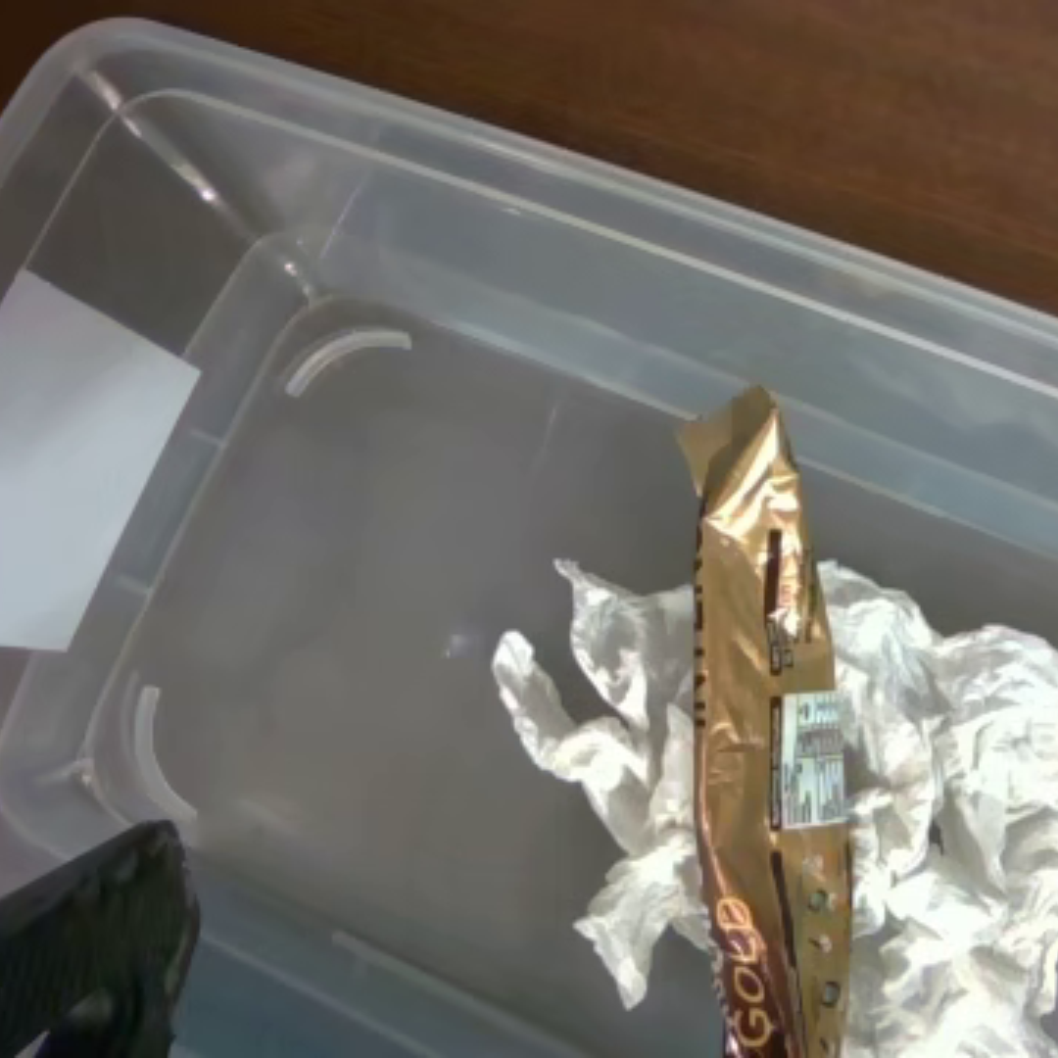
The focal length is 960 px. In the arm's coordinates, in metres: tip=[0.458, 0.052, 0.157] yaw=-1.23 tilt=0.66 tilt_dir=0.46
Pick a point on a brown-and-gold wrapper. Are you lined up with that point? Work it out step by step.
Brown-and-gold wrapper: at (768, 765)
Going straight down, the gripper lands at: (703, 792)
Offset right in the picture ≈ 0.015 m
Offset up in the picture ≈ 0.006 m
Picture right, in the arm's axes = (cos(yaw), sin(yaw)) = (cos(-1.23), sin(-1.23)) = (0.334, -0.942)
Picture up, in the arm's axes = (-sin(yaw), cos(yaw)) = (0.942, 0.334)
Move = offset right · picture right + offset up · picture up = 0.015 · (0.334, -0.942) + 0.006 · (0.942, 0.334) = (0.011, -0.012) m
Target = tip + move = (0.458, 0.052) + (0.011, -0.012) = (0.469, 0.040) m
Distance to move = √(0.011² + (-0.012)²) = 0.016 m
Lined up (within 0.02 m)? 0.016 < 0.02, so yes
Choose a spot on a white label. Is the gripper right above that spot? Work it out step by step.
White label: at (815, 803)
Going straight down, the gripper lands at: (703, 792)
Offset right in the picture ≈ 0.025 m
Offset up in the picture ≈ -0.002 m
Picture right, in the arm's axes = (cos(yaw), sin(yaw)) = (cos(-1.23), sin(-1.23)) = (0.334, -0.942)
Picture up, in the arm's axes = (-sin(yaw), cos(yaw)) = (0.942, 0.334)
Move = offset right · picture right + offset up · picture up = 0.025 · (0.334, -0.942) + (-0.002) · (0.942, 0.334) = (0.006, -0.024) m
Target = tip + move = (0.458, 0.052) + (0.006, -0.024) = (0.464, 0.028) m
Distance to move = √(0.006² + (-0.024)²) = 0.025 m
Lined up (within 0.02 m)? 0.025 ≥ 0.02, so no
